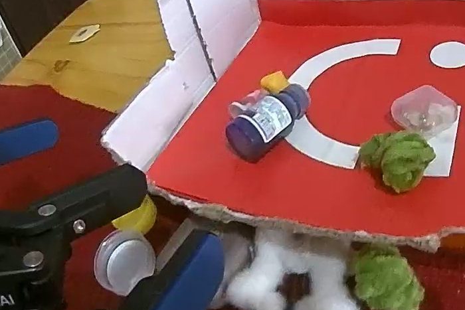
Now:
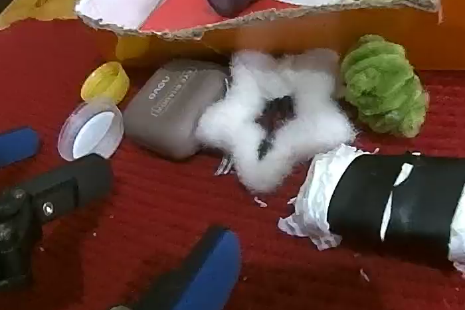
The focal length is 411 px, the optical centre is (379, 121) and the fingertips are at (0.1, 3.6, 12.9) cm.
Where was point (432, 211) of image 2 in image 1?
out of view
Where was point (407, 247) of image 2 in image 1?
out of view
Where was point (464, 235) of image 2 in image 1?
out of view
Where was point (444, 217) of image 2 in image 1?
out of view
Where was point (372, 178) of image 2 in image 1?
out of view
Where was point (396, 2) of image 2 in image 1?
[400, 241]
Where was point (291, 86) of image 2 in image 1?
[309, 265]
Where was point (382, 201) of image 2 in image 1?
out of view
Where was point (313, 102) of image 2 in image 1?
[327, 285]
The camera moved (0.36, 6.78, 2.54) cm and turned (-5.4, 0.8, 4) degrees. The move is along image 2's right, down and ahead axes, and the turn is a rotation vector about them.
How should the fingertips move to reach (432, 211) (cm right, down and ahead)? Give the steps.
Same point in image 1: out of view, so can't triangulate
Depth ≈ 11.4 cm
Right of the camera = (x - centre x) · depth / focal length = (432 - 379) · 11.4 / 411 = 1.5 cm
Down from the camera = (y - centre y) · depth / focal length = (211 - 121) · 11.4 / 411 = 2.5 cm
From the fingertips = (right, down, depth) - fingertips = (1.5, 2.5, 11.4) - (0.1, 3.6, 12.9) = (1.4, -1.1, -1.5) cm
Between the fingers? maybe
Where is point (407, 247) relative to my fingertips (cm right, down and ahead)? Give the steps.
Same point in image 1: out of view, so can't triangulate
Depth ≈ 11.5 cm
Right of the camera = (x - centre x) · depth / focal length = (407 - 379) · 11.5 / 411 = 0.8 cm
Down from the camera = (y - centre y) · depth / focal length = (247 - 121) · 11.5 / 411 = 3.5 cm
From the fingertips = (right, down, depth) - fingertips = (0.8, 3.5, 11.5) - (0.1, 3.6, 12.9) = (0.7, -0.1, -1.4) cm
Between the fingers? yes
